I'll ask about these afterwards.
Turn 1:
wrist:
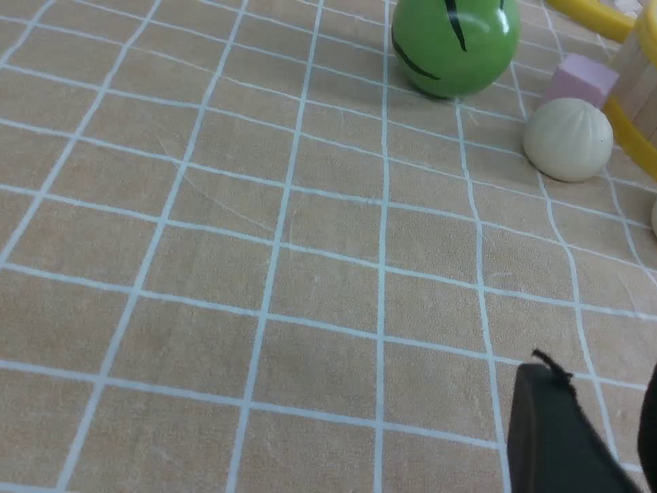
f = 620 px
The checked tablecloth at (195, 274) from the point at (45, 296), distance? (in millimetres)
51mm
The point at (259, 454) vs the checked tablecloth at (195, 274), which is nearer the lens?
the point at (259, 454)
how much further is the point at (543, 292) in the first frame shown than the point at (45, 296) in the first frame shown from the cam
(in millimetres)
64mm
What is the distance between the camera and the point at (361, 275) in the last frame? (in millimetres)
262mm
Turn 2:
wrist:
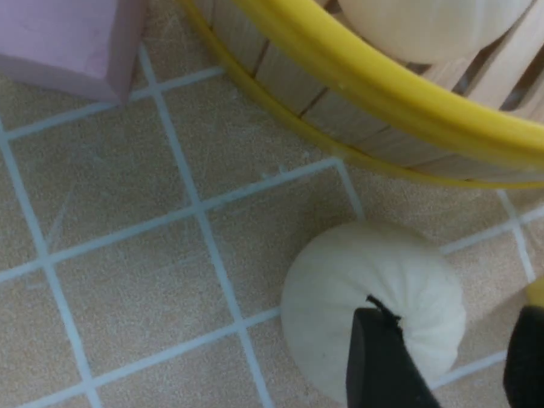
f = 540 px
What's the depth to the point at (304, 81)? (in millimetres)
132mm
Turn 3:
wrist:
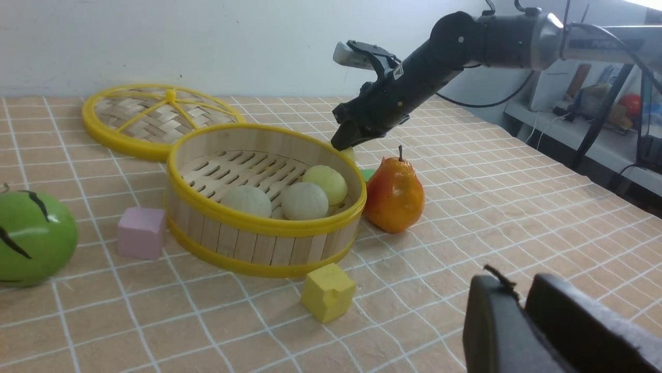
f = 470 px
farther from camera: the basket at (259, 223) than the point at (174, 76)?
no
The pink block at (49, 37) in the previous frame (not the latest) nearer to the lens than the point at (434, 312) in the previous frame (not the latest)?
yes
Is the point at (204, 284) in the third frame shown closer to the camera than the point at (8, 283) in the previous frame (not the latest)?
no
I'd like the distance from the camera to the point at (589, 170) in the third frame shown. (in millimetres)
1221mm
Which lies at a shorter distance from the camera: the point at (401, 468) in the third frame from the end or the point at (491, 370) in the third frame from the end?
the point at (401, 468) in the third frame from the end
